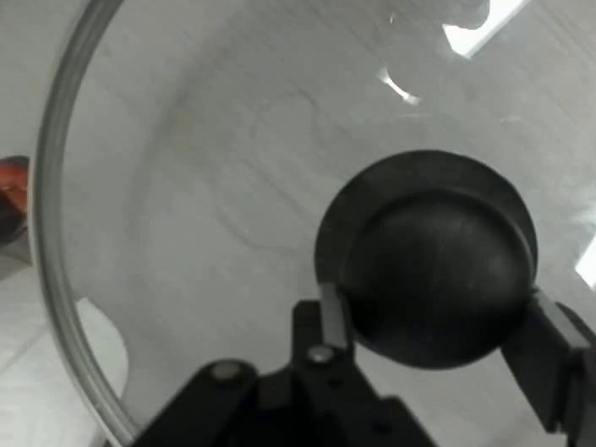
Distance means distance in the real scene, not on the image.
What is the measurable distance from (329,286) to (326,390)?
0.167 feet

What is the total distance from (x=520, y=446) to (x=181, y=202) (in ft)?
0.757

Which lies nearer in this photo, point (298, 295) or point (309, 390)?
point (309, 390)

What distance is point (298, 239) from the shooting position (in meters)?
0.327

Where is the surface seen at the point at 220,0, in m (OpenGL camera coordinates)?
(-0.037, 0.105, -0.301)

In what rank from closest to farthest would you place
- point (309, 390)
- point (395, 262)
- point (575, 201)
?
1. point (309, 390)
2. point (395, 262)
3. point (575, 201)

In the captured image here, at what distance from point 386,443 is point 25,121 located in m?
0.302

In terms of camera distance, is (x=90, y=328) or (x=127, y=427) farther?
(x=90, y=328)

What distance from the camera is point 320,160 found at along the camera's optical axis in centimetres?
31.3

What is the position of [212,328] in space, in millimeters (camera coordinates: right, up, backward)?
(-48, -60, -351)

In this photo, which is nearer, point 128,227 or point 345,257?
point 345,257

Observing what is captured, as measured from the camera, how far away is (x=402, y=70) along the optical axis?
295 mm

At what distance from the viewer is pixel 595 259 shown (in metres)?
0.302

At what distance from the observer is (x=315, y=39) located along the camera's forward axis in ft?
0.977

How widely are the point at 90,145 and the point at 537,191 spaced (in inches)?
9.03

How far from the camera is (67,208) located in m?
0.346

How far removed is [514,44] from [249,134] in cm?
13.2

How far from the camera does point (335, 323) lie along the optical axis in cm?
14.2

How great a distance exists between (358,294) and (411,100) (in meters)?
0.161

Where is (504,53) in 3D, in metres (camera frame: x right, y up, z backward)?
(0.094, 0.077, -0.284)

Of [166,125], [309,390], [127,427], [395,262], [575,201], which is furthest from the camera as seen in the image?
[166,125]

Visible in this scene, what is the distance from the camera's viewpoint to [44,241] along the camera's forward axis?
0.707 ft

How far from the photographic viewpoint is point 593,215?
29.7 cm
